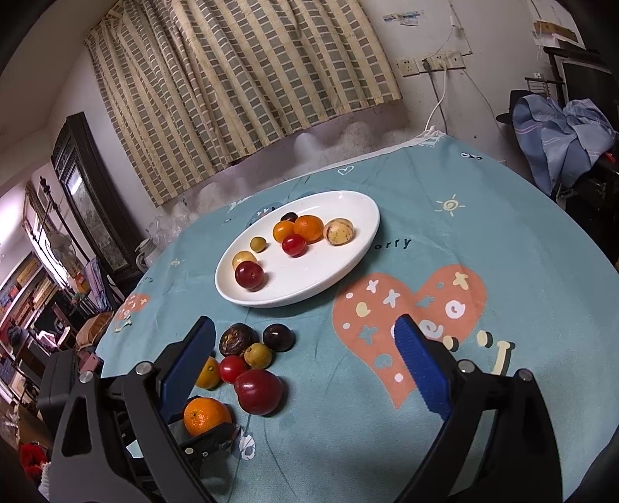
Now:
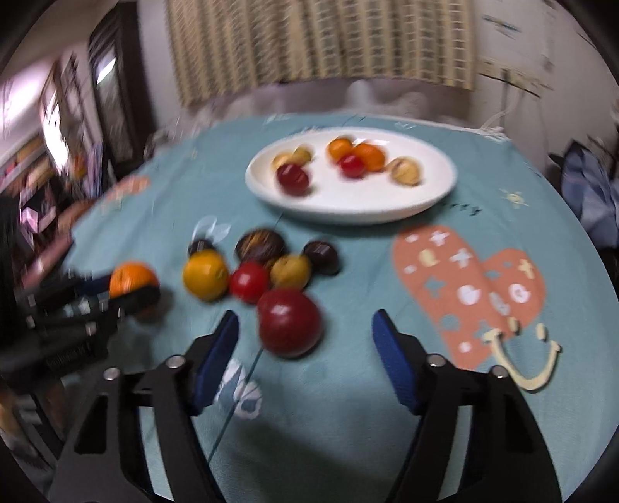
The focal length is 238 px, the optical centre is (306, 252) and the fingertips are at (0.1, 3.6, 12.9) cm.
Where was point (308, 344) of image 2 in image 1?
[273, 405]
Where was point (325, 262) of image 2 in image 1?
[278, 342]
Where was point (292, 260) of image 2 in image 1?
[255, 347]
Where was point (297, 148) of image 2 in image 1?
[250, 243]
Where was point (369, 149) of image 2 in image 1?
[305, 222]
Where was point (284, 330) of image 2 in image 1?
[254, 399]
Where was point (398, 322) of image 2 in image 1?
[336, 373]
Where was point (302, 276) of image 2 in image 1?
[264, 357]
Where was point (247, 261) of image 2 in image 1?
[227, 355]
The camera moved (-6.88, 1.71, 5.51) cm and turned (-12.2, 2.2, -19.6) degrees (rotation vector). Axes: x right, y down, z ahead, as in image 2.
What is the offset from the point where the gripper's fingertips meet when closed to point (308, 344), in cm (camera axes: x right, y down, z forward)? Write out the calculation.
In image 1: (273, 405)
Lens distortion: too large to triangulate
Depth by eye ~ 12.6 cm
Right of the camera ~ 0.1 cm
Down from the camera ~ 5.1 cm
From the fingertips = (right, down, depth) - fingertips = (0.1, 5.1, 12.6) - (0.1, 3.6, 12.9) = (0.0, 1.5, -0.3) cm
If I closed now, would that point be between the fingertips? maybe
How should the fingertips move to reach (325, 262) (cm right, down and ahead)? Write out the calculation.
In image 1: (278, 342)
Lens distortion: small
Without the rotation = (278, 342) rotated by (12.2, -2.2, 19.6) degrees = (251, 274)
Disparity in x = 251 - 325 = -74 px
Pixels from centre = 251 - 306 = -55 px
Depth = (focal length * move right - pixels from centre * move ahead) / disparity = (238 * (-6.88) - (-55) * 5.51) / (-74) = (-1637.44 - (-303.05)) / (-74) = -1334.39 / (-74) = 18.0 cm
Right of the camera = (x - centre x) * depth / focal length = (325 - 306) * 18.0 / 238 = 1.4 cm
Down from the camera = (y - centre y) * depth / focal length = (262 - 252) * 18.0 / 238 = 0.8 cm
From the fingertips = (right, down, depth) - fingertips = (1.4, 0.8, 18.0) - (0.1, 3.6, 12.9) = (1.3, -2.8, 5.1) cm
If I closed now, would that point be between the fingertips? no
